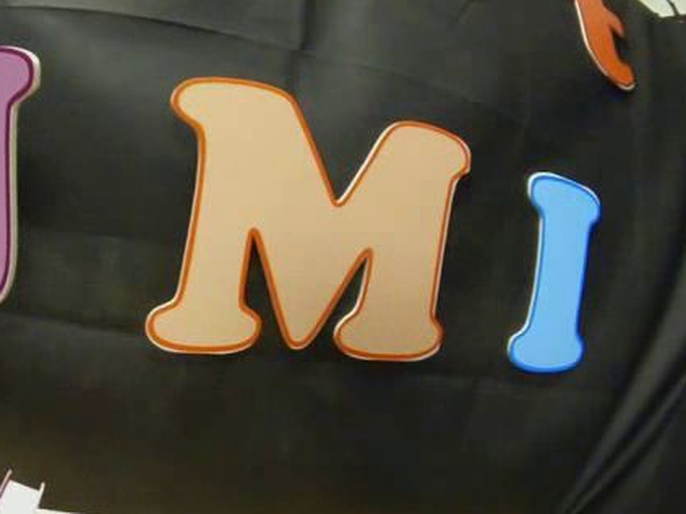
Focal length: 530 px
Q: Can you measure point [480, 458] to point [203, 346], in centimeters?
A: 42.2cm.
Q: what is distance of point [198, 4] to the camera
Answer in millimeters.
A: 480mm.
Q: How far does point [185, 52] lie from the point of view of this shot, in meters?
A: 0.478m.
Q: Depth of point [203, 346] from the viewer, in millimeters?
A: 504mm.
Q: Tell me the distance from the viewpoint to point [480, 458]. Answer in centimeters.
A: 65.1cm.
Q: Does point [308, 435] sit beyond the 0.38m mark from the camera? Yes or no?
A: Yes.
